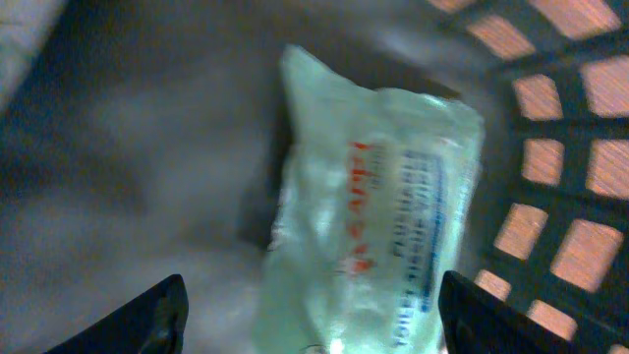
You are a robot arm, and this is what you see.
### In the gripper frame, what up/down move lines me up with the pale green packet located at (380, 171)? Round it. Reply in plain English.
It's 3 cm up.

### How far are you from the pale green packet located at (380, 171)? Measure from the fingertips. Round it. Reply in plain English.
Estimated at 4 cm.

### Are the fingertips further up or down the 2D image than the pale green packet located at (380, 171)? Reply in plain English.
The fingertips are further down in the 2D image.

